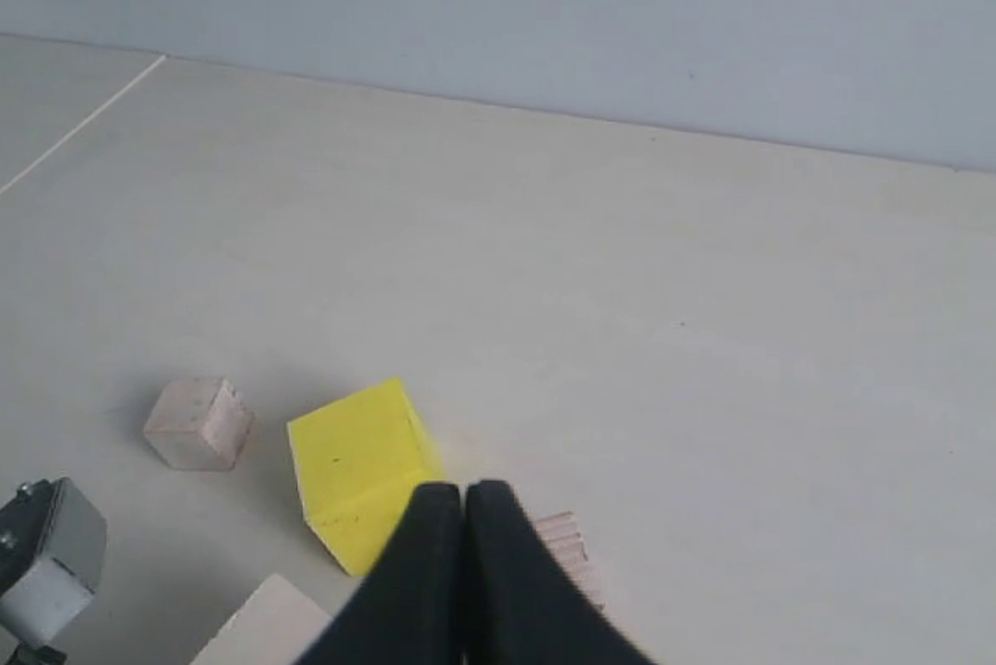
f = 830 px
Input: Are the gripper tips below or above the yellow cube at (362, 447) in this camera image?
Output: below
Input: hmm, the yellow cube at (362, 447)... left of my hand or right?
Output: left
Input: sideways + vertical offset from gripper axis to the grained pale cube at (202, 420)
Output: 13.9 centimeters to the left / 14.8 centimeters down
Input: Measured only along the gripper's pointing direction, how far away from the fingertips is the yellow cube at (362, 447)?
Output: 24.7 centimeters
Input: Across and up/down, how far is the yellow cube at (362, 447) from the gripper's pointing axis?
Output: 4.1 centimeters to the left / 12.3 centimeters down
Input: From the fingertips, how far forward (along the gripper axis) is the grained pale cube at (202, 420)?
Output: 32.2 centimeters
